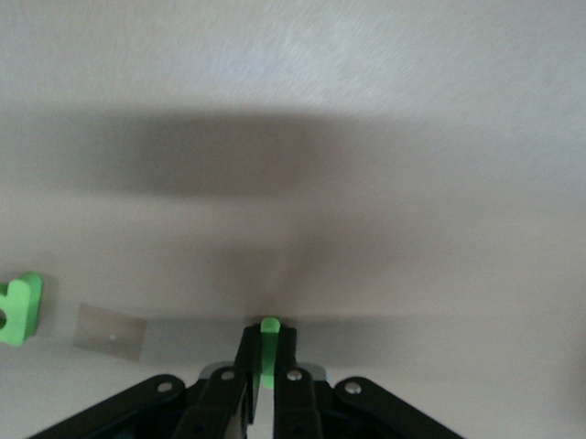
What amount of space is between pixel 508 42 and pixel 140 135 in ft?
0.461

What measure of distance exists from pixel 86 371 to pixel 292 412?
12.1cm

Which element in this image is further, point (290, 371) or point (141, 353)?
point (141, 353)

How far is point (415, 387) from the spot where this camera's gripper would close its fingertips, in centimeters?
7.3

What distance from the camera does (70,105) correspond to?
0.427 feet

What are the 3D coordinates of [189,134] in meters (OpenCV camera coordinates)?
(-0.040, -0.033, 0.134)

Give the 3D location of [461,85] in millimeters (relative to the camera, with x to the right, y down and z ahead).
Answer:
(62, -51, 132)

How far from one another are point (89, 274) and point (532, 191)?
189 mm

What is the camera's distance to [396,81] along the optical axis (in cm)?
13.1

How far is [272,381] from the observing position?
0.156 metres

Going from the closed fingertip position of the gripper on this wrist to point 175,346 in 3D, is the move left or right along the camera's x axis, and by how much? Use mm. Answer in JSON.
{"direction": "left", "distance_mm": 44}

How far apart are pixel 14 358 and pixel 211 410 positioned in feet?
0.411

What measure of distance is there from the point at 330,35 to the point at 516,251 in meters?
0.118

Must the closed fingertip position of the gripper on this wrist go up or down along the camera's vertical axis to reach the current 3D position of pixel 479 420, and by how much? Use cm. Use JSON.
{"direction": "down", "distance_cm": 4.2}

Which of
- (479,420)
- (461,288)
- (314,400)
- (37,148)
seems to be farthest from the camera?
(479,420)

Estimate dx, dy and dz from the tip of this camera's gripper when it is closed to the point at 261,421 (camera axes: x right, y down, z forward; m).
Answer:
(-0.006, 0.040, 0.012)

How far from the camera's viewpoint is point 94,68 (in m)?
0.127

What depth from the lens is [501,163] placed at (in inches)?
5.54

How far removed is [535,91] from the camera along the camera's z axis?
13.3 centimetres

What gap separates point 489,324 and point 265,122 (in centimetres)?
13.5

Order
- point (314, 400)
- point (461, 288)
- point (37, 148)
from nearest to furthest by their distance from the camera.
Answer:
point (314, 400) → point (37, 148) → point (461, 288)

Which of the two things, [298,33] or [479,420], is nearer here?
[298,33]

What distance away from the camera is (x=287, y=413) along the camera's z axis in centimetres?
9.3

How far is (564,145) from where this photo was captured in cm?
13.9

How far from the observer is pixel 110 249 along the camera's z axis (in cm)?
14.7

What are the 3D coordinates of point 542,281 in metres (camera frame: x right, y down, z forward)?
(0.110, 0.027, 0.156)

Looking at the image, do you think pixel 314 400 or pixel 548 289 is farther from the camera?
pixel 548 289
